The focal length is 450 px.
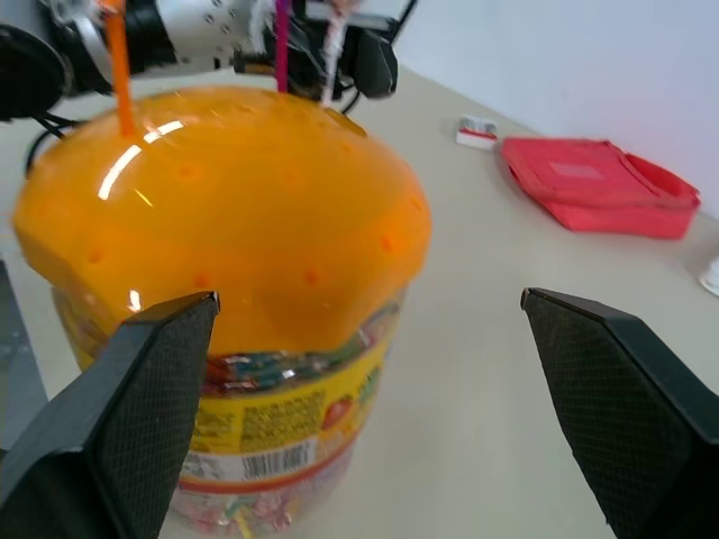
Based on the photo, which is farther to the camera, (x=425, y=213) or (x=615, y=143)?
(x=615, y=143)

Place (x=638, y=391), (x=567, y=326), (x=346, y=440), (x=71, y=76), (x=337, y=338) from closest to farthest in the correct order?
(x=638, y=391) → (x=567, y=326) → (x=337, y=338) → (x=346, y=440) → (x=71, y=76)

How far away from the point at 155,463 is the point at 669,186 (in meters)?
0.713

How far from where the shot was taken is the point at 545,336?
9.4 cm

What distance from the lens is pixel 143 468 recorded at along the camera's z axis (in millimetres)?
64

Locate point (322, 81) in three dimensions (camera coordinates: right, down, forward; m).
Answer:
(-0.017, -0.110, 0.266)

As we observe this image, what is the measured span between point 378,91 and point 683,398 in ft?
0.878

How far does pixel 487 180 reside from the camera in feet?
1.932

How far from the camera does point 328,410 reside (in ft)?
0.508

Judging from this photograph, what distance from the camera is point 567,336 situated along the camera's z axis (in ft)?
0.276

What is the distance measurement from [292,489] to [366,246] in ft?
0.394

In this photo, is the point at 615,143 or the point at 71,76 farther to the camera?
the point at 615,143

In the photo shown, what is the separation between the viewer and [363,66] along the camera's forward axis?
0.278 meters

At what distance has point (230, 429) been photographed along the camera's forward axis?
142mm

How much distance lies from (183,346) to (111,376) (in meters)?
0.019

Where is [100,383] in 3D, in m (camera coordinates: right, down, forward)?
(-0.035, 0.017, 0.062)

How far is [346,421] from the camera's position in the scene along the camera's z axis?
0.170m

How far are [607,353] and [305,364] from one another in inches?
3.37

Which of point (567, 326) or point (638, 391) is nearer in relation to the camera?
point (638, 391)

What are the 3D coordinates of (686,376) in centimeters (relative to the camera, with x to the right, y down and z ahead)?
(4.9, 1.6, 6.3)

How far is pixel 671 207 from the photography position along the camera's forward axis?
0.545 metres

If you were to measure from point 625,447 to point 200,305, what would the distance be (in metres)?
0.081

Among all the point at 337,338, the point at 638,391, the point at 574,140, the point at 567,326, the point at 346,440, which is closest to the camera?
the point at 638,391
